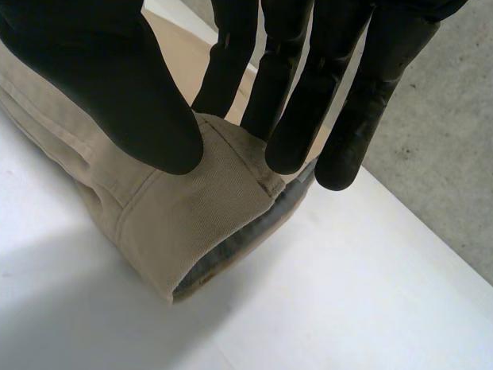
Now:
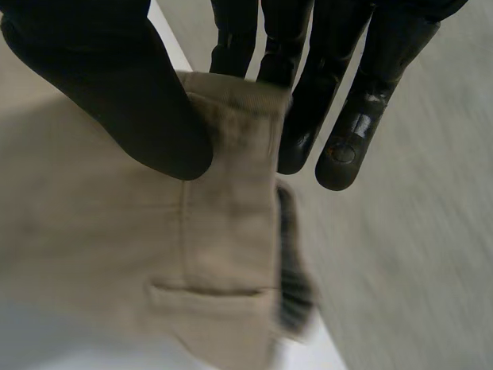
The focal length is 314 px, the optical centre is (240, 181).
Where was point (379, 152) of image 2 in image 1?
[488, 75]
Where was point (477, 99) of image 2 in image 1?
out of view
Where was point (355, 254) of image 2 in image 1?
[491, 190]
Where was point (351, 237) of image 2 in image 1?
[481, 174]
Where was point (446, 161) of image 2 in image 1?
out of view
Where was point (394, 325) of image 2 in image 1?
out of view
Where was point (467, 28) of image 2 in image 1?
out of view
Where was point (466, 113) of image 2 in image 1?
out of view
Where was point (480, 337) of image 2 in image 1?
out of view
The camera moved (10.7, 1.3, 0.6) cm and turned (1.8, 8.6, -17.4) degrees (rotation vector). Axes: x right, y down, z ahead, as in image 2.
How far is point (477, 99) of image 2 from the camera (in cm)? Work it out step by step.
Same point in image 1: out of view, so can't triangulate
Estimated depth ≈ 49.6 cm
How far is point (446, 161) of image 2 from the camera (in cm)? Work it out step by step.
Same point in image 1: out of view, so can't triangulate
Estimated depth ≈ 51.3 cm
